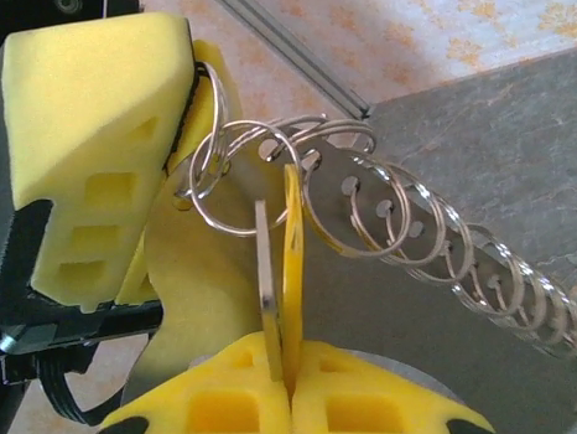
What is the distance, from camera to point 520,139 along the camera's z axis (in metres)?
0.51

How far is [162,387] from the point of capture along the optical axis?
0.244ft

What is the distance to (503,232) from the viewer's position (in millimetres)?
455

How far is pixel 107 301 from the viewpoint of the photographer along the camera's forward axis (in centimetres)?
11.8

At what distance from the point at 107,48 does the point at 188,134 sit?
0.067ft

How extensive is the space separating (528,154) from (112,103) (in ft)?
1.61

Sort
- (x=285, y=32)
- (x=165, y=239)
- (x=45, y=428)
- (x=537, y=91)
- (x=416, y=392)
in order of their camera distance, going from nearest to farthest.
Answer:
1. (x=416, y=392)
2. (x=165, y=239)
3. (x=537, y=91)
4. (x=45, y=428)
5. (x=285, y=32)

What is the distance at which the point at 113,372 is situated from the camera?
2.455ft

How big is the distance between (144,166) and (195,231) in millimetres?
21

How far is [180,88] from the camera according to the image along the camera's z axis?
0.267 ft

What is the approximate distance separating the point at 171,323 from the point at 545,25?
1.855ft

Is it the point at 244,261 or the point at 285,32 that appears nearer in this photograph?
the point at 244,261

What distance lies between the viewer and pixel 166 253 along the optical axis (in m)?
0.11

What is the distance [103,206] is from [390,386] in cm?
5.9

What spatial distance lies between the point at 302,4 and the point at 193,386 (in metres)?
0.74

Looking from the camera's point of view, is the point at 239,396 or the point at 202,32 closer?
the point at 239,396

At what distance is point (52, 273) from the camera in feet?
0.33

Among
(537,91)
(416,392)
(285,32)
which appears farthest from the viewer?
(285,32)

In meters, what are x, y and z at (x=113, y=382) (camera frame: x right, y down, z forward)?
(-0.264, 0.248, 0.749)

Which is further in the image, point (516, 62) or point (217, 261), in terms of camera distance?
point (516, 62)

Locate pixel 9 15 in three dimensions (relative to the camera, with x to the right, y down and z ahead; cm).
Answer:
(-8.5, -6.1, 14.3)

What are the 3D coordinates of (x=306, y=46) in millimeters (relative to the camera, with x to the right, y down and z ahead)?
(31, -295, 819)

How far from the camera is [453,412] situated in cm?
6.7
